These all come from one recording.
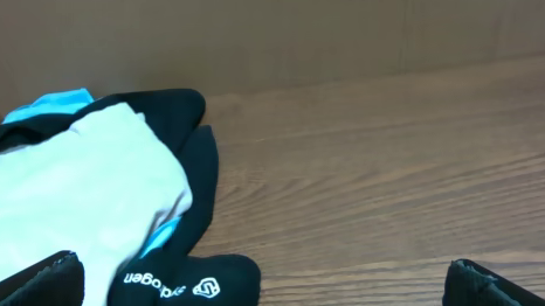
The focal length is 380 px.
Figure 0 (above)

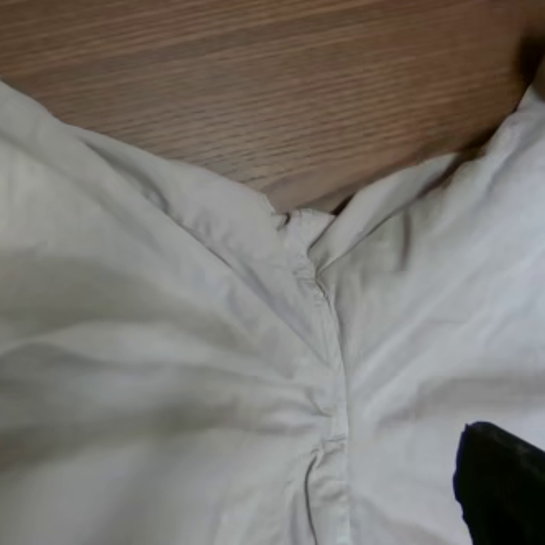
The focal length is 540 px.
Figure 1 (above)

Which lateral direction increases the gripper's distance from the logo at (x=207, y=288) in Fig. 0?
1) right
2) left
1

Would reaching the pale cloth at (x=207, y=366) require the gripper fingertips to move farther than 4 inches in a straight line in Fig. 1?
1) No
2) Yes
2

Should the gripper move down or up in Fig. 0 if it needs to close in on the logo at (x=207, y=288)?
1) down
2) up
1

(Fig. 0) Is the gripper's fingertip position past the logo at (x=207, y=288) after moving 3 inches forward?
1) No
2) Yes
1

